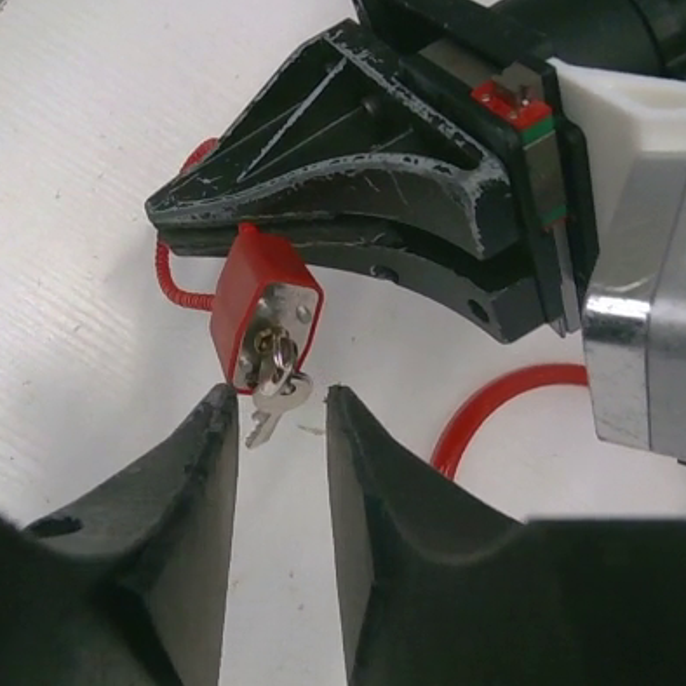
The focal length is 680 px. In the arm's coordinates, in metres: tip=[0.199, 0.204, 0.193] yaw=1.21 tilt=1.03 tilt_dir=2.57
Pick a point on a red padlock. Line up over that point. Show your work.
Red padlock: pixel (265, 291)
Spot straight below the gripper: (262, 401)
Gap right in the image ~ -0.002 m
Gap up in the image ~ 0.026 m
Image right, in the arm's axes = (cos(yaw), sin(yaw)) = (cos(1.21), sin(1.21)) = (0.353, 0.936)
Image up, in the arm's axes = (-sin(yaw), cos(yaw)) = (-0.936, 0.353)
Move = gap right * image right + gap up * image up = -0.002 * (0.353, 0.936) + 0.026 * (-0.936, 0.353) = (-0.025, 0.007) m
New position = tip + move = (0.199, 0.204) + (-0.025, 0.007) = (0.174, 0.211) m
Length of the move = sqrt((-0.025)**2 + 0.007**2) = 0.026 m
Lined up before the move (within 0.02 m)? 0.026 >= 0.02, so no
